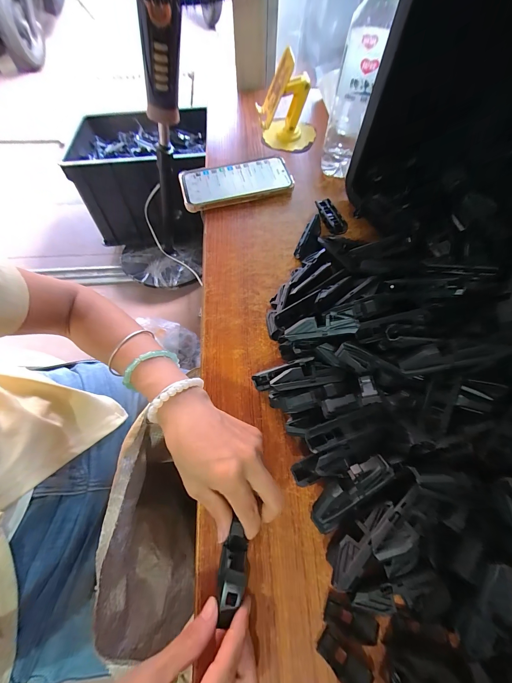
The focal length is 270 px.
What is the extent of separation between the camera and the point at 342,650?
213 millimetres

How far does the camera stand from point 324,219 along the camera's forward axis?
0.39 metres

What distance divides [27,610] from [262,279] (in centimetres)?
44.5

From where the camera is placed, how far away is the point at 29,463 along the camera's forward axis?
11.00 inches

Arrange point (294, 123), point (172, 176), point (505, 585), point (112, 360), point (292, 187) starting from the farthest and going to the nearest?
1. point (172, 176)
2. point (294, 123)
3. point (292, 187)
4. point (112, 360)
5. point (505, 585)

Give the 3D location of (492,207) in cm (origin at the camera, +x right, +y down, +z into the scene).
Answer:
(28.0, -15.8, 32.4)

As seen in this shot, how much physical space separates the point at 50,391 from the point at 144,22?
2.002 feet

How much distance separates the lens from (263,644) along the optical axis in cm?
21.5

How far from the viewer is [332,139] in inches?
16.83

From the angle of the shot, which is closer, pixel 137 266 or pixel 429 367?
pixel 429 367

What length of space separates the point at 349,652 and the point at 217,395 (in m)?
0.23

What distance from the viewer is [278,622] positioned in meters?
0.22

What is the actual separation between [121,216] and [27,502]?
959mm

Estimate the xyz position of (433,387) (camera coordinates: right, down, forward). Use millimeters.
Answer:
(160, 41, 247)

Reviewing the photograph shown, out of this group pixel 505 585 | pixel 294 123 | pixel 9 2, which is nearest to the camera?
pixel 505 585

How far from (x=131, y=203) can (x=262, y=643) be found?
3.628 ft

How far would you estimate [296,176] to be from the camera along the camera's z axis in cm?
44.2

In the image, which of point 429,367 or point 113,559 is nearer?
point 429,367

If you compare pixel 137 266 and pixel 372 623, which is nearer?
pixel 372 623

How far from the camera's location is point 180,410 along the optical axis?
0.772ft

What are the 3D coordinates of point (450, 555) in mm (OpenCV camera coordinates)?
(150, 165, 211)

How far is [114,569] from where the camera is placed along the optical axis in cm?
30.8

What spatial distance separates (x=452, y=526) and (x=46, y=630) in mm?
416
